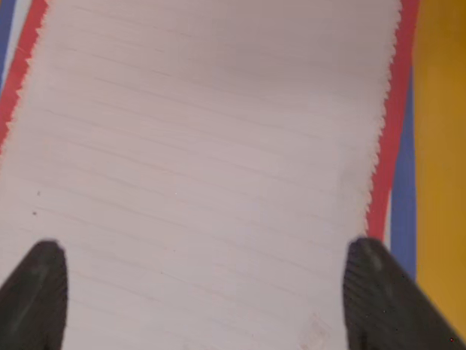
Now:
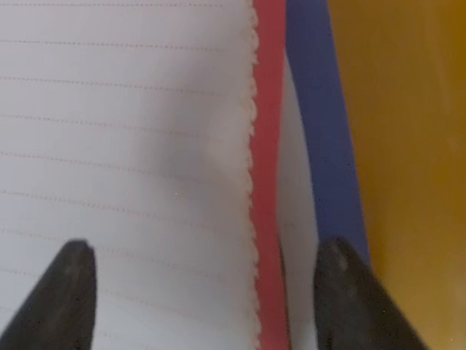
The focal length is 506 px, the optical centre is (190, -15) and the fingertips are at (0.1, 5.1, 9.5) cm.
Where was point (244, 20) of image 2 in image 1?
[372, 147]
